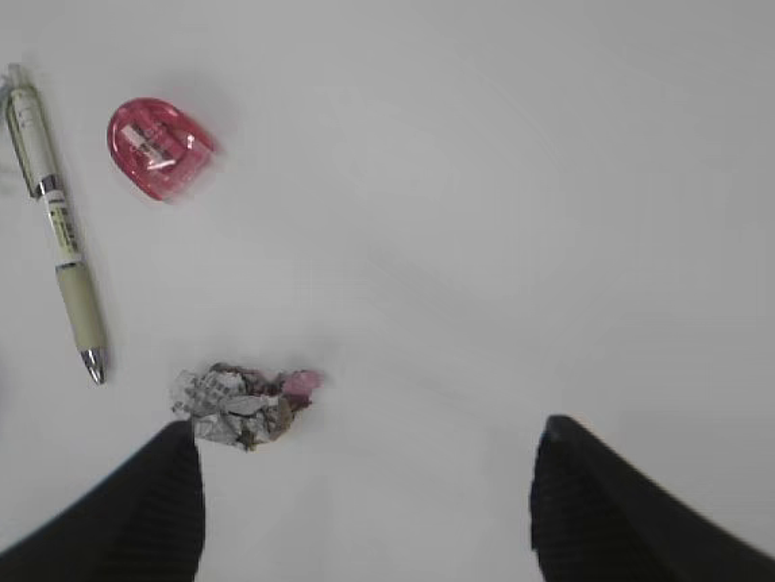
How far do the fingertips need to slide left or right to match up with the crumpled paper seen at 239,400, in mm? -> left: 51 millimetres
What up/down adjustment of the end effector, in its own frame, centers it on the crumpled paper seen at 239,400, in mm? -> down: 86 millimetres
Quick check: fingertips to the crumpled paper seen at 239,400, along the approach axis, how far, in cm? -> roughly 14.5 centimetres
